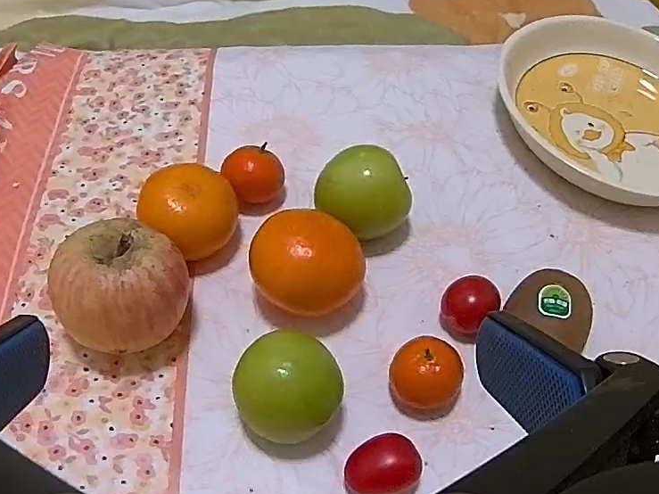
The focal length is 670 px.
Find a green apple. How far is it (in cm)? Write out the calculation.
Position in the image: (364, 191)
Edges: (328, 162), (405, 218)
Span in pixels = sqrt((405 - 328)**2 + (218 - 162)**2) = 95 px
Physical span ~ 5.5 cm
Depth = focal length * physical span / span in pixels = 670 * 5.5 / 95 = 38.8 cm
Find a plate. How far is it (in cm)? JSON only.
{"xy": [631, 119], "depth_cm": 45.1}
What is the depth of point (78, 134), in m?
0.473
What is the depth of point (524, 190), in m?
0.415
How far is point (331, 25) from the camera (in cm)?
84.6
